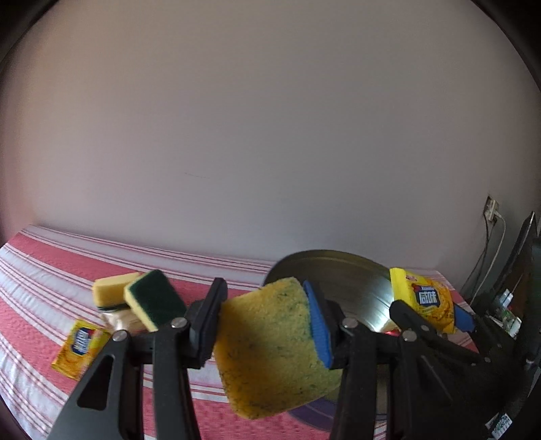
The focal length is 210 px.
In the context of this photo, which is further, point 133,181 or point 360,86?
point 133,181

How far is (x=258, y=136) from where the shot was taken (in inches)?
12.02

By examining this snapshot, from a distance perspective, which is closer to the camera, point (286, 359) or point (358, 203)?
point (286, 359)

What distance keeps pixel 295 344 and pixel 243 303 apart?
0.033 metres

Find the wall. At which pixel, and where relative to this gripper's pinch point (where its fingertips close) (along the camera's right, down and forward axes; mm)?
[271, 135], offset (7, -185, 175)

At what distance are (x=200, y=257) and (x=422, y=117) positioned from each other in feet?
1.657

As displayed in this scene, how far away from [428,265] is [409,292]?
19.74 inches

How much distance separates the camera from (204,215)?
0.362 meters

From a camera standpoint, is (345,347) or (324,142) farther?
(324,142)

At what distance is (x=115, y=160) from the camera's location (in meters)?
0.292

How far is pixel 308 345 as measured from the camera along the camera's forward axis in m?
0.087

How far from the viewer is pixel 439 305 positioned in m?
0.093

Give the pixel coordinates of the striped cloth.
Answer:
(44,271)

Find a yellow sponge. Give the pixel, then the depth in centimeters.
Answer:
[271, 349], 8.7 centimeters

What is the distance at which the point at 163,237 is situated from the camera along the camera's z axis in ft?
1.222

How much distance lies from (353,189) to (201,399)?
15.35 inches

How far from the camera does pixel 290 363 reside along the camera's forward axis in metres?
0.082

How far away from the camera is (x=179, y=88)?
25.3 centimetres

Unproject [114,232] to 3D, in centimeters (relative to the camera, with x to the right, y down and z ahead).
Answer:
(-31.8, 0.1, 35.3)

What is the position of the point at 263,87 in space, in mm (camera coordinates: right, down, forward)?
(-4, -218, 264)
